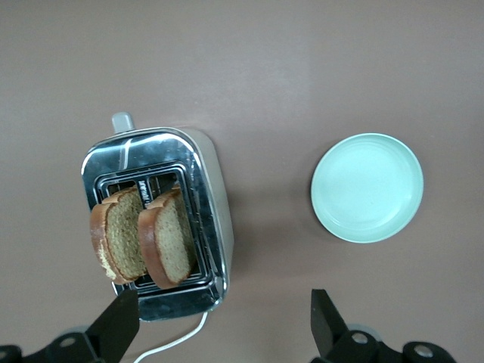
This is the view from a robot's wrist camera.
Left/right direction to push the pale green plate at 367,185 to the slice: left.
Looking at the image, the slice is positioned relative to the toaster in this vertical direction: down.
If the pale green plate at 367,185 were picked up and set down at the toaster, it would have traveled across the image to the left.
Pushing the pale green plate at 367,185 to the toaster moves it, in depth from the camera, closer
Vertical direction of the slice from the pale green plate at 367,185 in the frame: down
